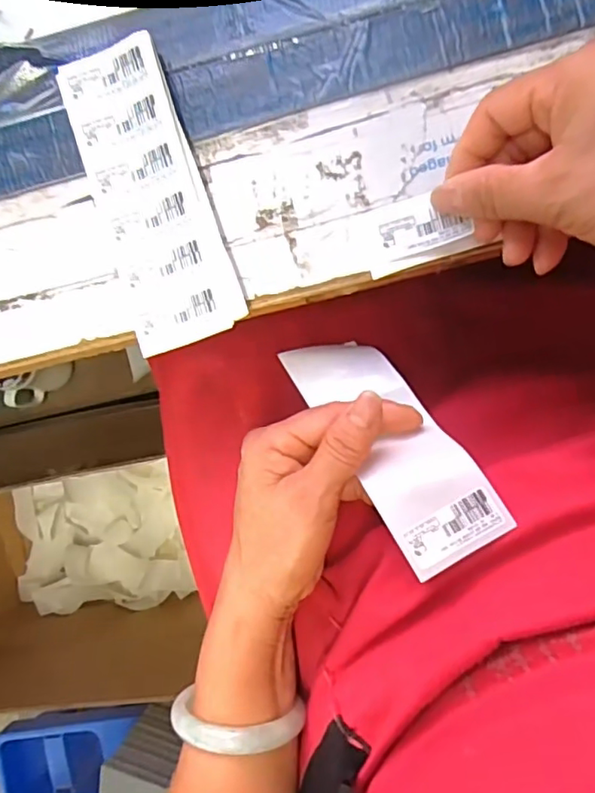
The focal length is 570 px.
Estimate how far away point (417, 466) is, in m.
0.292
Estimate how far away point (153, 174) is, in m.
0.292
